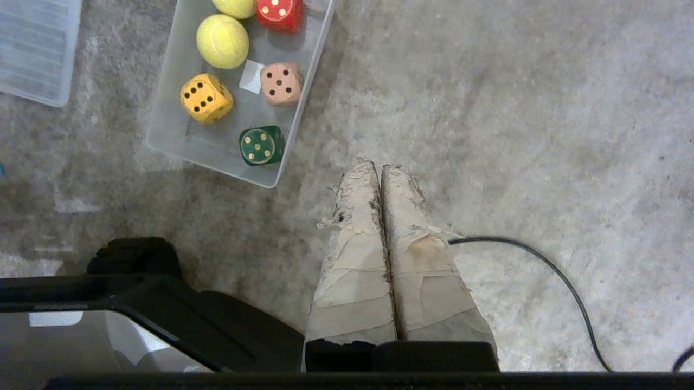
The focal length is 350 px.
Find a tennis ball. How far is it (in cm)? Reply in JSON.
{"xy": [222, 40], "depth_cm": 44.1}
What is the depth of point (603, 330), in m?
0.55
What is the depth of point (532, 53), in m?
0.48
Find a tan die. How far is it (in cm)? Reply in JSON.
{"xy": [281, 83], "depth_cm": 45.7}
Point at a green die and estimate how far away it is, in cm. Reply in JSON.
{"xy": [261, 145], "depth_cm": 46.5}
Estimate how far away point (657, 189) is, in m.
0.51
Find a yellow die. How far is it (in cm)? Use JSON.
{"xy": [206, 97], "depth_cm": 45.8}
